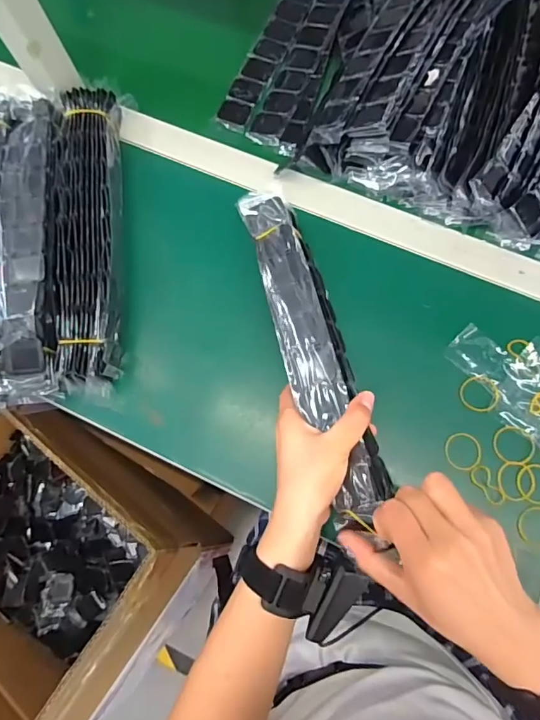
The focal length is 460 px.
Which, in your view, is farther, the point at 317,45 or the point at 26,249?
the point at 317,45

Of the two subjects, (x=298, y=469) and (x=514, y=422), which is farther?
(x=514, y=422)

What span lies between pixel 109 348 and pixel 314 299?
0.204 metres

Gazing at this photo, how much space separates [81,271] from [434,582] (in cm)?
40.6

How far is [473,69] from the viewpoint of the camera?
472 mm

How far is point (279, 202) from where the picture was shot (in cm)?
44.3

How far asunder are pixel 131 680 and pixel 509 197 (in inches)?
31.98

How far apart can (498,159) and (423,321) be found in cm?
17.5

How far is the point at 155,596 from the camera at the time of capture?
0.566 m

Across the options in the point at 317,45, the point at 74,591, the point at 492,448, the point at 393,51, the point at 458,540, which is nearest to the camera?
the point at 458,540

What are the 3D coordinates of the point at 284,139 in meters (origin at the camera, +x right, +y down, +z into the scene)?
(0.017, -0.258, 0.531)

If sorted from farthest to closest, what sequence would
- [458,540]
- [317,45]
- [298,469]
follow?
1. [317,45]
2. [298,469]
3. [458,540]

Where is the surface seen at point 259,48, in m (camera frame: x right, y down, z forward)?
(-0.012, -0.388, 0.565)

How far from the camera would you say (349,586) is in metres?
0.354

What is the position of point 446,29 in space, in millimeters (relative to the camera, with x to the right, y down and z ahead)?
(183, -342, 465)

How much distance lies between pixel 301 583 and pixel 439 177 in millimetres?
389

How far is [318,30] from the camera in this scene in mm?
556

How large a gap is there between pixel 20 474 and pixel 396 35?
81.1 centimetres

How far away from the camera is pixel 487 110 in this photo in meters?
0.463

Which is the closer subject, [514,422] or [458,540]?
[458,540]

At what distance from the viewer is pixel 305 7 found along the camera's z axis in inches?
22.72

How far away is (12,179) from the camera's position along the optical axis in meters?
0.479

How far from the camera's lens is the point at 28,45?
1.543 feet
